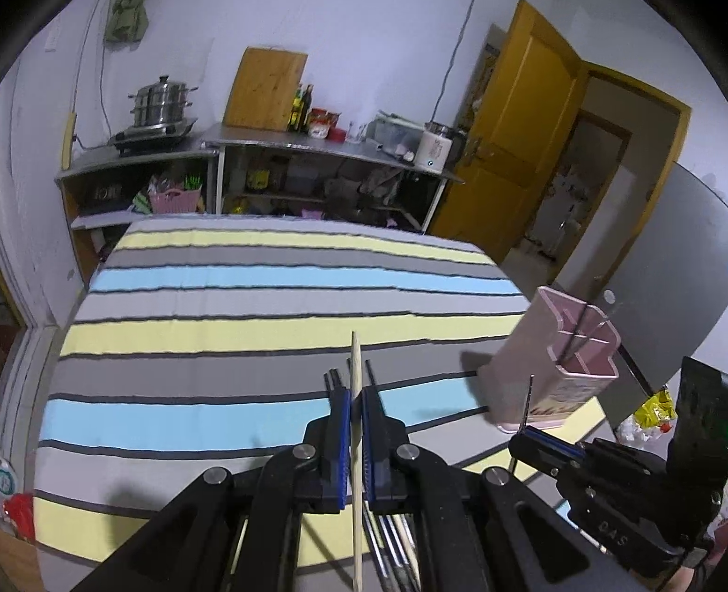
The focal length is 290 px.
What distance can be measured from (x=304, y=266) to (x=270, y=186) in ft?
3.767

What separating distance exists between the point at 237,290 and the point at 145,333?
12.7 cm

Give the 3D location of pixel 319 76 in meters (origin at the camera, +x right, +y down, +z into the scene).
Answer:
(-0.214, -1.129, 1.137)

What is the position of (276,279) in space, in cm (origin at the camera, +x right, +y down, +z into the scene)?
(-11.5, -2.3, 36.8)

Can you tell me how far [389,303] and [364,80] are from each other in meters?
1.429

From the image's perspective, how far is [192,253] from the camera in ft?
1.188

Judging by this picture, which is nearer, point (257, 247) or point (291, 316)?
point (291, 316)

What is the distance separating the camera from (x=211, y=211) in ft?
3.331

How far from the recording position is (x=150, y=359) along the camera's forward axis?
22.1 cm

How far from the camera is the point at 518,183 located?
1.569 meters

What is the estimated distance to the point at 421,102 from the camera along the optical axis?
139.1 centimetres

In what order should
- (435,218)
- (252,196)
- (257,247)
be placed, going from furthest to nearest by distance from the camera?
(435,218), (252,196), (257,247)

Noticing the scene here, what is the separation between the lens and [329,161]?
4.591 feet

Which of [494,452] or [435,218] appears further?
[435,218]

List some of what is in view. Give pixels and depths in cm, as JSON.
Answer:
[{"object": "striped table", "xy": [221, 292], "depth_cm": 32.0}]

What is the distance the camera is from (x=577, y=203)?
3.055 m

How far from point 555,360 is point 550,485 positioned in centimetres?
16.0

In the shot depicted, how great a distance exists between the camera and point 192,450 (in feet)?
0.579
